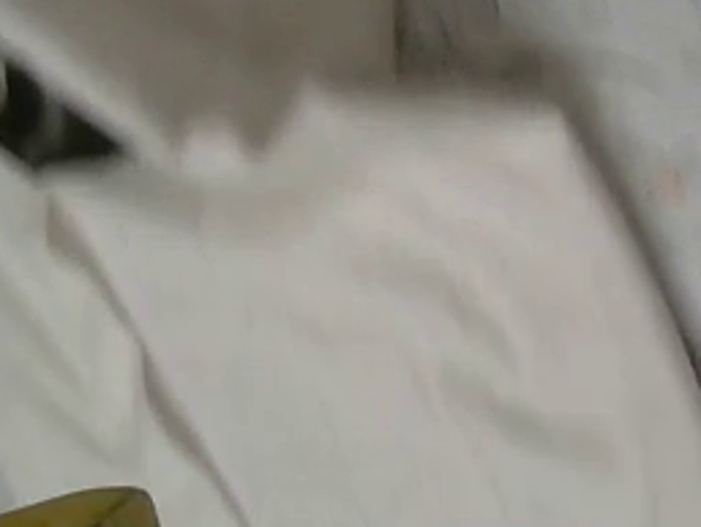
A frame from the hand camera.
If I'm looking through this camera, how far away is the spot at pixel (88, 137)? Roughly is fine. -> 316 millimetres
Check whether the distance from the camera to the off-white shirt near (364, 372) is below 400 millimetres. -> yes
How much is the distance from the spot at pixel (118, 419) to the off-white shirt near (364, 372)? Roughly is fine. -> 105 millimetres
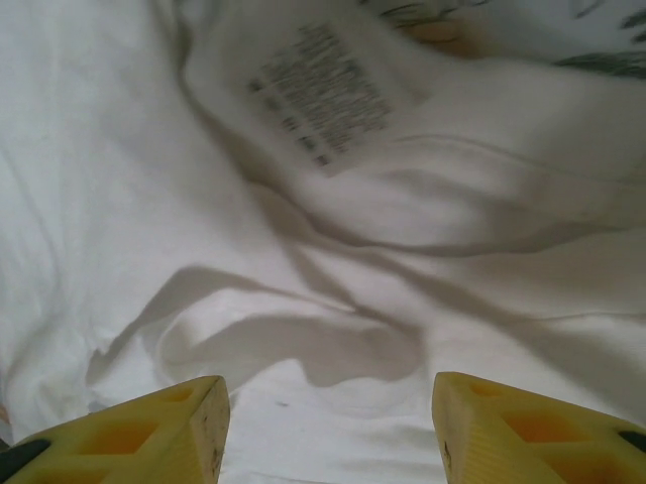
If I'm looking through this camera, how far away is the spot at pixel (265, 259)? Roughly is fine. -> 139 millimetres
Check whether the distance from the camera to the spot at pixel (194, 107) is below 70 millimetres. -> no
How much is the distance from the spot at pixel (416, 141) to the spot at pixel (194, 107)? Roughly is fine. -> 67 millimetres
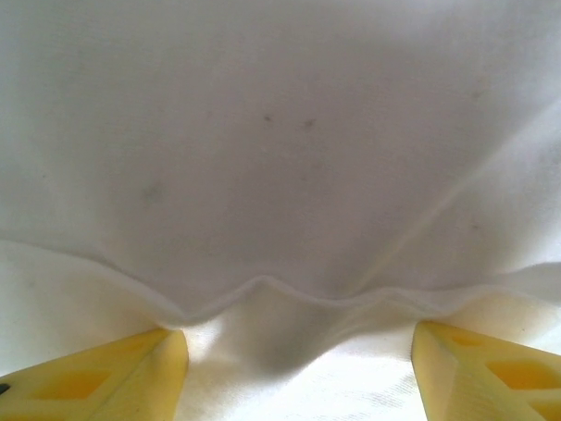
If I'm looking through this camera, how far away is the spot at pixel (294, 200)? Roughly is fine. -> 74 millimetres
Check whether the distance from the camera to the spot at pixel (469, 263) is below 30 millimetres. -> no
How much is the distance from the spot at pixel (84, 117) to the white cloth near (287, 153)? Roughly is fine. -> 38 millimetres
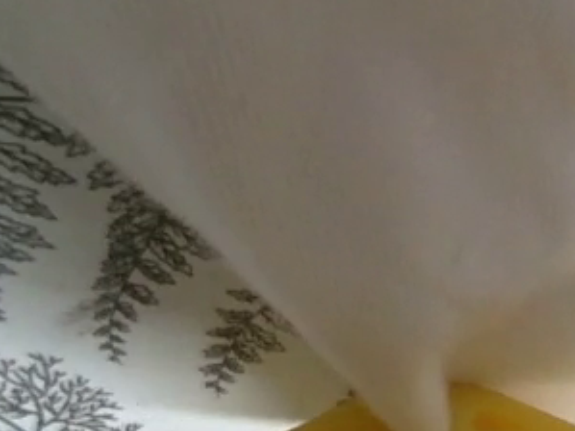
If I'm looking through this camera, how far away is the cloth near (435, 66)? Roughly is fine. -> 60 millimetres
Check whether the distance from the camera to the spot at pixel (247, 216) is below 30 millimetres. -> no
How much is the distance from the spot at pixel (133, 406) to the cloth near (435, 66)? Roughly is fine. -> 56 millimetres
